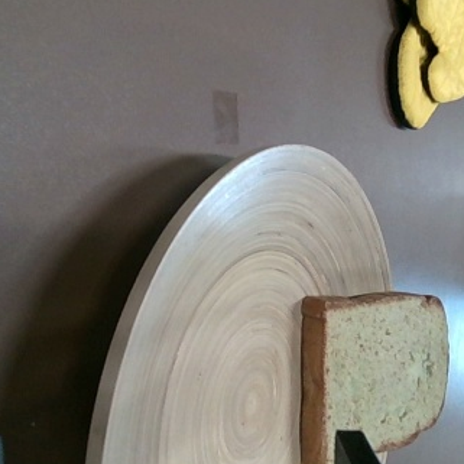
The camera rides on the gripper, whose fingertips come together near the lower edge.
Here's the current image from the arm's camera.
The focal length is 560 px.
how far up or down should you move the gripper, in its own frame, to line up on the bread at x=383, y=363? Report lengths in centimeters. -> 4.9cm down
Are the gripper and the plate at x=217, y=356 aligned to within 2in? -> yes
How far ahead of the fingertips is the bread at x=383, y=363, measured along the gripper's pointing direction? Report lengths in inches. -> 8.7in
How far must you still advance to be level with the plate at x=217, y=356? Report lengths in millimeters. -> 131mm
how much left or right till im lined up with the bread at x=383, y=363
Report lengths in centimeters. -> 13.3cm right
